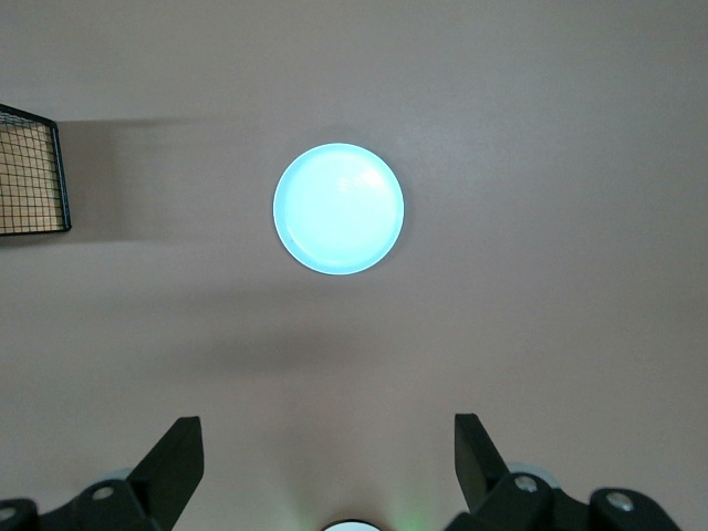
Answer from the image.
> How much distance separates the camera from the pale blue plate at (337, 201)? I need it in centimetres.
62.0
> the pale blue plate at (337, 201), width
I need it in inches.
7.3
